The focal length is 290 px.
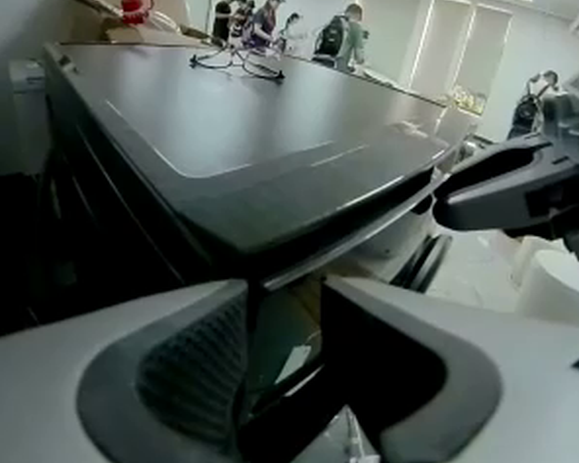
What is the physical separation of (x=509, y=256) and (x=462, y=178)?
2.603 metres

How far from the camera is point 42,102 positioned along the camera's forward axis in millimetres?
676

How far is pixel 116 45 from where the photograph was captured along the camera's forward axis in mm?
393

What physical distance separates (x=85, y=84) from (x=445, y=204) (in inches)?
11.38

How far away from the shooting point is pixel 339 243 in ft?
0.472

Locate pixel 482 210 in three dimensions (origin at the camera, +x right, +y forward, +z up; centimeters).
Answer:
(13.3, 18.7, 0.8)

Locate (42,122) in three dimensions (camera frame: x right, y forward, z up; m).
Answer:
(-0.777, 0.708, 0.287)

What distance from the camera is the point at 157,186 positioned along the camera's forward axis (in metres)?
0.125

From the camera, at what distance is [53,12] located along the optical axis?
2.627 ft

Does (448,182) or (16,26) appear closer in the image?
(448,182)

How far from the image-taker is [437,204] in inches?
8.26

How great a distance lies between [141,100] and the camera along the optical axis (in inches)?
7.06

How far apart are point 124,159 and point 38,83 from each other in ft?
3.008

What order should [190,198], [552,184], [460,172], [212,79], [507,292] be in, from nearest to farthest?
[190,198] < [552,184] < [460,172] < [212,79] < [507,292]

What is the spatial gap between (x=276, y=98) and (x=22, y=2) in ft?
4.425

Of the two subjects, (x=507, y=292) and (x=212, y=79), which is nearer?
(x=212, y=79)

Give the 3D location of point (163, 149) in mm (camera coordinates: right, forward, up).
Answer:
(-64, 138, 39)

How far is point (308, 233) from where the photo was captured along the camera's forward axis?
0.424ft

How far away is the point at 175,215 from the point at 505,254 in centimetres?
281.3

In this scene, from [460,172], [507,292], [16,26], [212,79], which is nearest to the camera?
[460,172]

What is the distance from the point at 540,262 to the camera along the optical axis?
53.54 inches

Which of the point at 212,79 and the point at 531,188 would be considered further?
the point at 212,79

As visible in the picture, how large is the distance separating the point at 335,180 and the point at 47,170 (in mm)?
553
